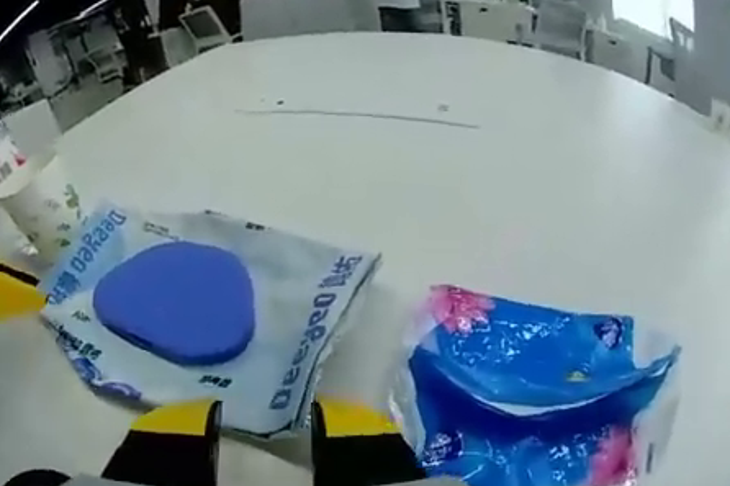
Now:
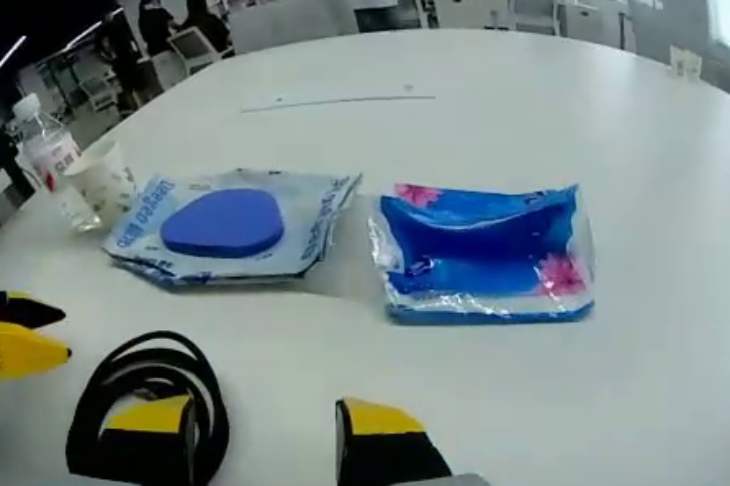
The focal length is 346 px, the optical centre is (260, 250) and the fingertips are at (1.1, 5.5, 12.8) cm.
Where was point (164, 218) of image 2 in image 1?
[104, 270]
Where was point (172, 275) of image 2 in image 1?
[96, 375]
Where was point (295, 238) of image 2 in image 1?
[268, 358]
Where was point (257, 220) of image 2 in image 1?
[219, 307]
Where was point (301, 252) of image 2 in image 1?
[273, 395]
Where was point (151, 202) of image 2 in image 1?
[92, 241]
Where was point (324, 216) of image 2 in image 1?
[315, 340]
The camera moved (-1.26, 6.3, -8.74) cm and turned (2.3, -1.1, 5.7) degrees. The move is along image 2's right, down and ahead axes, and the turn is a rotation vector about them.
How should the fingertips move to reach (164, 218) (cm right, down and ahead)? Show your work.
Same point in image 1: (104, 270)
Lens distortion: small
With the camera's turn undone = (104, 270) rotated by (-2.3, 1.1, -5.7) degrees = (115, 299)
Shift in y = 299 − 218 = 81 px
Pixels from centre = 299 − 250 = 49 px
Depth = (focal length × move down − pixels from centre × move ahead) ÷ shift = (346 × 6.3 − 49 × (-8.74)) ÷ 81 = (2179.8 − (-428.26)) ÷ 81 = 2608.06 ÷ 81 = 32.2 cm
Right of the camera ≈ -9.2 cm
Down from the camera ≈ -3.1 cm
From the fingertips = (right, down, depth) − fingertips = (-9.2, -3.1, 32.2) − (1.1, 5.5, 12.8) = (-10.3, -8.6, 19.4) cm
Between the fingers? no
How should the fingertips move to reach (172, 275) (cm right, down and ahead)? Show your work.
Same point in image 1: (96, 375)
Lens distortion: too large to triangulate
Depth ≈ 25.2 cm
Right of the camera ≈ -6.6 cm
Down from the camera ≈ 1.9 cm
From the fingertips = (right, down, depth) − fingertips = (-6.6, 1.9, 25.2) − (1.1, 5.5, 12.8) = (-7.7, -3.6, 12.4) cm
Between the fingers? no
